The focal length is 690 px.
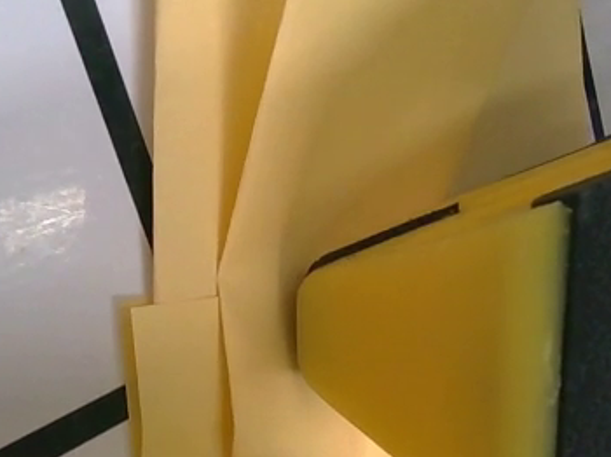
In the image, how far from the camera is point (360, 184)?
4.02 inches

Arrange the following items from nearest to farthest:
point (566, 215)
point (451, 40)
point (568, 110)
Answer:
point (566, 215), point (451, 40), point (568, 110)

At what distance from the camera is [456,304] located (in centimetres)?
7.0

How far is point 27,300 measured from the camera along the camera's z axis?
0.244ft

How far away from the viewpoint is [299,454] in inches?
3.71

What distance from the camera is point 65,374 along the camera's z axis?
0.076 m

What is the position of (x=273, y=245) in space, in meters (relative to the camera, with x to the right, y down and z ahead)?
(-0.004, 0.002, 0.092)

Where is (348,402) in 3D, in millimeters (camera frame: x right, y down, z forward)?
(5, 22, 85)

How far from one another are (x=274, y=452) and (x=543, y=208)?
0.050m

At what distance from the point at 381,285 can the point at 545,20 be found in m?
0.078

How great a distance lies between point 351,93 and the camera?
101 millimetres

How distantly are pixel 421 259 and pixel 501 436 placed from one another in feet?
0.065

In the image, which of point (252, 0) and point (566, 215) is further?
point (252, 0)

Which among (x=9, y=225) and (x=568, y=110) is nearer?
(x=9, y=225)

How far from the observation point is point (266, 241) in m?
0.092

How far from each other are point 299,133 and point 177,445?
4.4 cm

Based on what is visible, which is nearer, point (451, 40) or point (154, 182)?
point (154, 182)

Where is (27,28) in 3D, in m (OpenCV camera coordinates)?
(-0.030, -0.021, 0.077)

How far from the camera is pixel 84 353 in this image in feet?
0.255

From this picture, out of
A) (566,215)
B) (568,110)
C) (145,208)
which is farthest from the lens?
(568,110)

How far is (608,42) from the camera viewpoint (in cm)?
14.9
